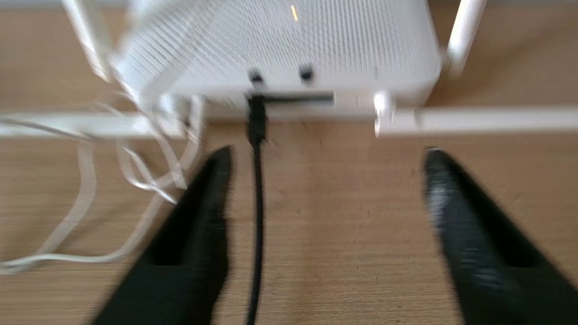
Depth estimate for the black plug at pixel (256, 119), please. 20.9 centimetres
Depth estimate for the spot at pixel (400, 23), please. 22.3 centimetres
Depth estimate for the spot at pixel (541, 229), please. 20.5 centimetres
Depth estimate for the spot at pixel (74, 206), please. 22.0 centimetres
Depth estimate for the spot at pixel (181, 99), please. 21.8 centimetres
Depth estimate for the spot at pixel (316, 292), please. 19.6 centimetres
